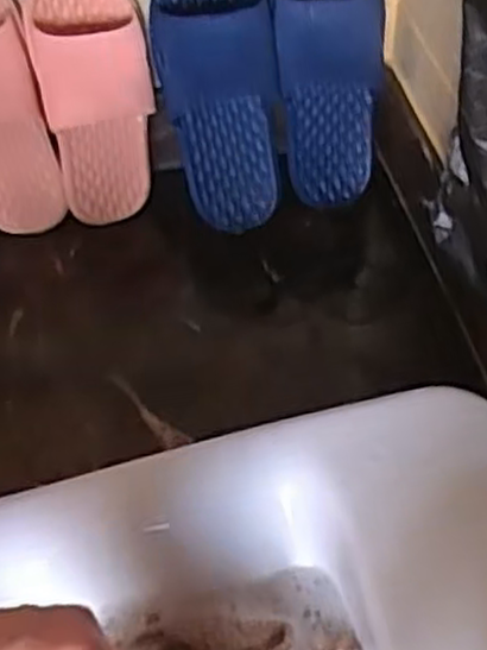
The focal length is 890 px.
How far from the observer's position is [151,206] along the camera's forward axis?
925 mm

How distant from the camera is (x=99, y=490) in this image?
650 millimetres

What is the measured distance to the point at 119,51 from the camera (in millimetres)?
757

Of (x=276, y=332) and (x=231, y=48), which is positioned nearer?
(x=231, y=48)

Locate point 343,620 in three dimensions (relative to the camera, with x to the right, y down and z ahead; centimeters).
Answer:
(6.9, 19.4, 63.5)

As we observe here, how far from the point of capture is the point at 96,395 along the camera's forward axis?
78.1cm

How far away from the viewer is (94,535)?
25.54 inches

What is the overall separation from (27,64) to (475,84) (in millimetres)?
418

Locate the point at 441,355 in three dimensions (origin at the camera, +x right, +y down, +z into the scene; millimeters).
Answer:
(173, 26, 778)

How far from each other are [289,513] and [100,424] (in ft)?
0.637

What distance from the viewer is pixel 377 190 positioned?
0.868 metres

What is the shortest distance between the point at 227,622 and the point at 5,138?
445 mm

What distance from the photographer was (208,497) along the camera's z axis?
655 mm

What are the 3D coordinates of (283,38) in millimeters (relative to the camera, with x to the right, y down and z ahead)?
(34, -250, 748)

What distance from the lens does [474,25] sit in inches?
19.43

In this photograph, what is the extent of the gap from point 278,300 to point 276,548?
0.269m

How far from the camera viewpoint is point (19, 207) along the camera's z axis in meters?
0.873

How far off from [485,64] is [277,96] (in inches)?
12.45

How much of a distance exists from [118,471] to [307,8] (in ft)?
1.328
